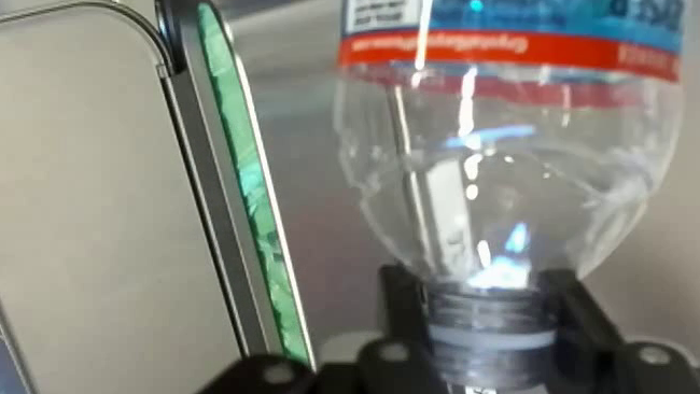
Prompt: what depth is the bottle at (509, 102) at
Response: 5.2 inches

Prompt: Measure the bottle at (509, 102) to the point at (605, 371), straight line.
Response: 1.9 inches

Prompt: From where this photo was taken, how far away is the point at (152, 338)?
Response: 14.4 inches

